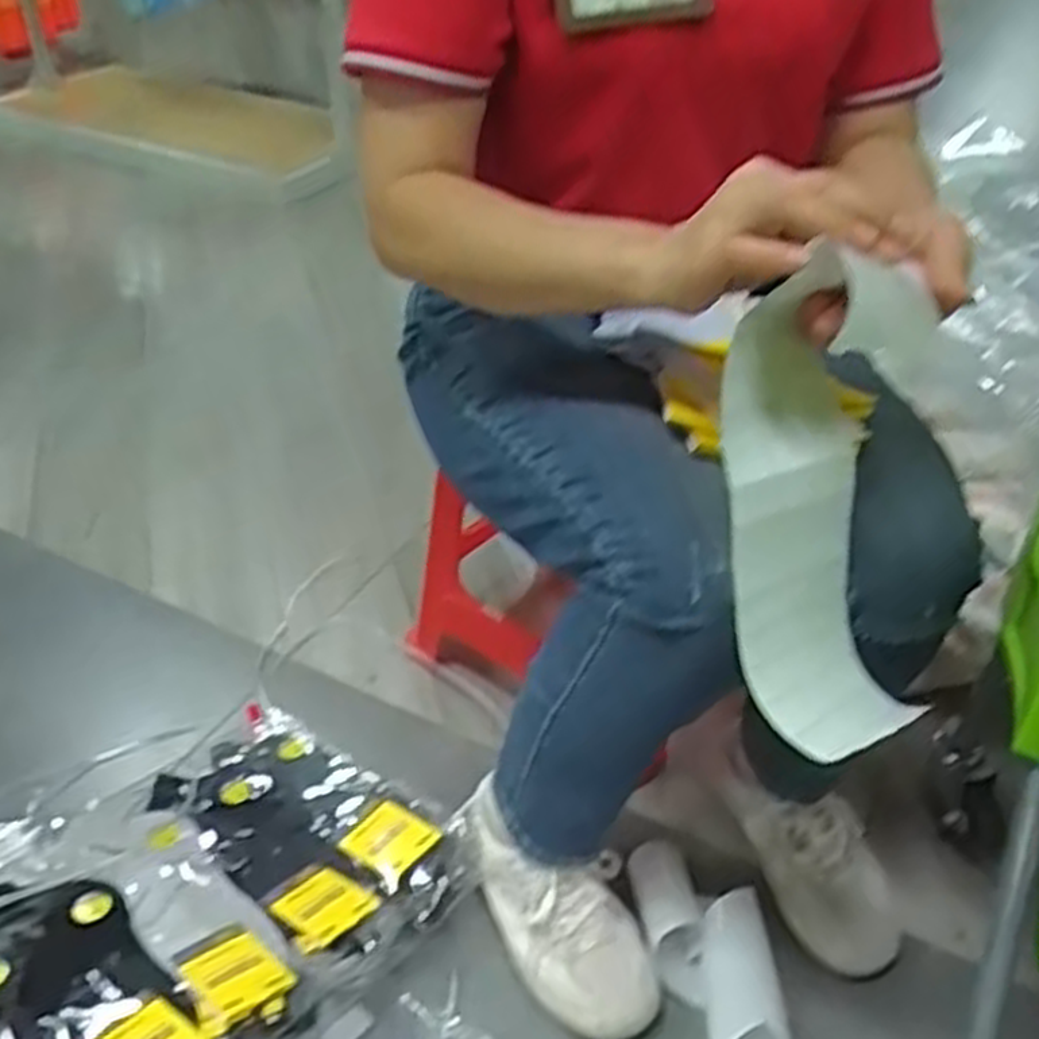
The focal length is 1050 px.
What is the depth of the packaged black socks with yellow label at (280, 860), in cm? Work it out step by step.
Edges: (163, 773), (343, 944)
Physical span ~ 21.0 cm
Span in the image = sqrt((343 - 163)**2 + (944 - 773)**2) = 248 px
Depth = focal length * physical span / span in the image = 1050 * 21.0 / 248 = 88.9 cm
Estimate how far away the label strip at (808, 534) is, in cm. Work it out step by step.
Edges: (827, 240), (814, 763)
Physical span ~ 29.2 cm
Span in the image = sqrt((827 - 814)**2 + (763 - 240)**2) = 523 px
Depth = focal length * physical span / span in the image = 1050 * 29.2 / 523 = 58.6 cm
